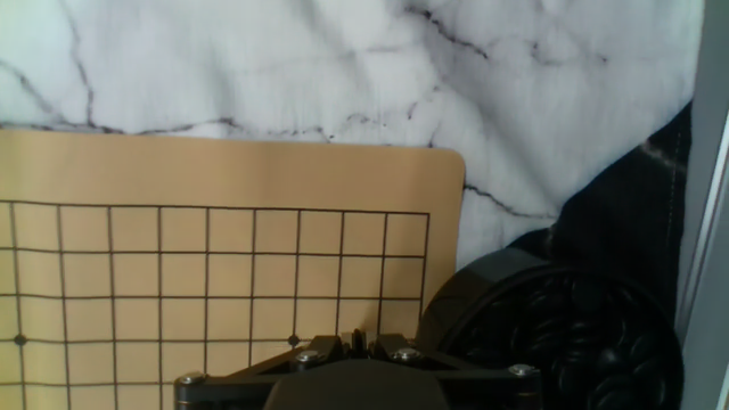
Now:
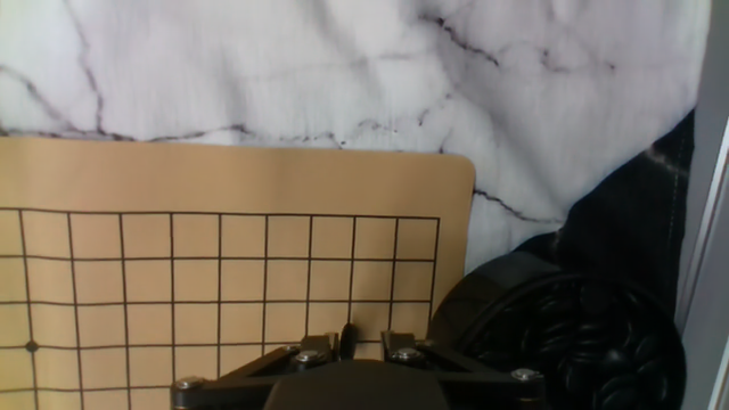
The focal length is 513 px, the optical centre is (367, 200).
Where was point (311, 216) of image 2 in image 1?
[299, 211]
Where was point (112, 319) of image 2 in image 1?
[99, 313]
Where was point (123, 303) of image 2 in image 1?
[111, 297]
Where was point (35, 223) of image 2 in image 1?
[26, 216]
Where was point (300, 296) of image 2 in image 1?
[288, 292]
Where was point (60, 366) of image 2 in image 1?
[48, 360]
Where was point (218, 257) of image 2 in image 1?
[205, 252]
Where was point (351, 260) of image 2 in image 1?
[339, 256]
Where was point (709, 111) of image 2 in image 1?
[707, 103]
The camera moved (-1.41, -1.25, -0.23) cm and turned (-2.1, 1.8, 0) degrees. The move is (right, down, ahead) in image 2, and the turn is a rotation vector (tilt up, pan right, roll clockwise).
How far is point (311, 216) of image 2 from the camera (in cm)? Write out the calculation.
In image 1: (299, 211)
Lens distortion: small
Without the rotation = (299, 211) rotated by (2.1, -1.8, 0) degrees = (283, 192)
Disparity in x = 283 − 311 = -28 px
Pixels from centre = 283 − 367 = -84 px
Depth = (focal length × move right − pixels from centre × move ahead) ÷ disparity = (513 × (-1.41) − (-84) × (-0.23)) ÷ (-28) = (-723.33 − 19.32) ÷ (-28) = -742.65 ÷ (-28) = 26.5 cm
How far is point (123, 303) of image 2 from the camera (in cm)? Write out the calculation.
In image 1: (111, 297)
Lens distortion: small
Without the rotation = (111, 297) rotated by (2.1, -1.8, 0) degrees = (92, 279)
Disparity in x = 92 − 123 = -31 px
Pixels from centre = 92 − 367 = -275 px
Depth = (focal length × move right − pixels from centre × move ahead) ÷ disparity = (513 × (-1.41) − (-275) × (-0.23)) ÷ (-31) = (-723.33 − 63.25) ÷ (-31) = -786.58 ÷ (-31) = 25.4 cm
